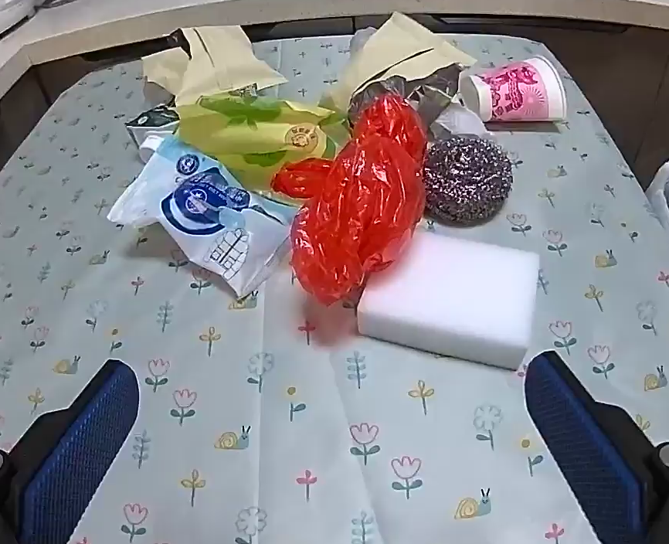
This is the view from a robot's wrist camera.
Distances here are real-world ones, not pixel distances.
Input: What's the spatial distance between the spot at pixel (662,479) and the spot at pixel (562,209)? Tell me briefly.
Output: Approximately 31.2 centimetres.
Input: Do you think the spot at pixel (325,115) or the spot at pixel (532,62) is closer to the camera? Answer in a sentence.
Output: It's the spot at pixel (325,115).
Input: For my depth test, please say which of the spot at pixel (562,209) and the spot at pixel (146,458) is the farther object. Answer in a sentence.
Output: That's the spot at pixel (562,209).
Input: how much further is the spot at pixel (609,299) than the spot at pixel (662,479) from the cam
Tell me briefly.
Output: Roughly 22.2 centimetres farther from the camera.
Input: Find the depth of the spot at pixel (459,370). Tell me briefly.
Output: Roughly 26.9 centimetres.
